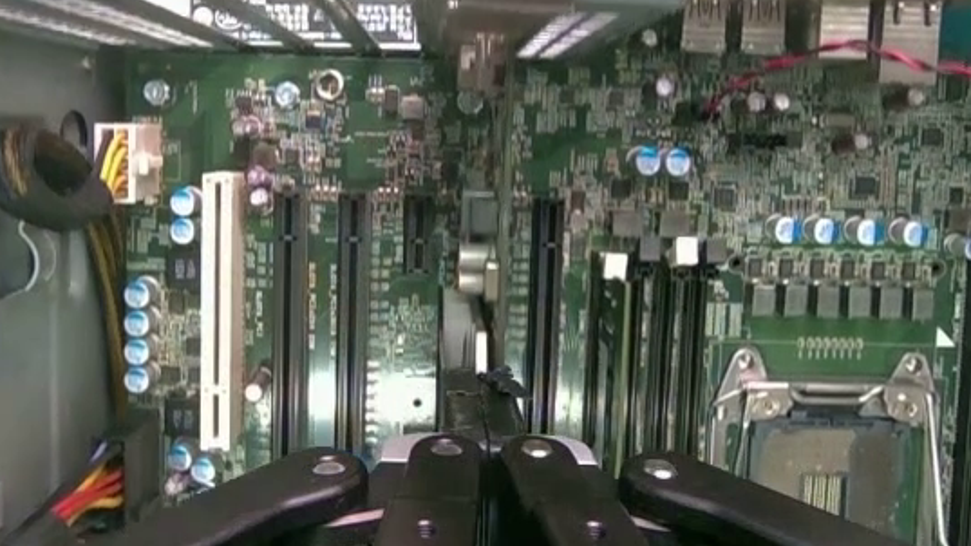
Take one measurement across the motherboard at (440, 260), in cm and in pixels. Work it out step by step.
True size ≈ 27.3 cm
Opposite edges: (129, 238), (965, 297)
Size in the image = √((965 - 129)² + (297 - 238)²) = 838 px
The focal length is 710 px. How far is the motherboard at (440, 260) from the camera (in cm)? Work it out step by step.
Depth = focal length × true size / size in the image = 710 × 27.3 / 838 = 23.1 cm
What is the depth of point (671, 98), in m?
0.227
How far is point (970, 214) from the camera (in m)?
0.229
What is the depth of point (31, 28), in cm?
17.1
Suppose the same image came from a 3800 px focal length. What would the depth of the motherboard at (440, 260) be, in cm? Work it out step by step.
Depth = focal length × true size / size in the image = 3800 × 27.3 / 838 = 123.8 cm
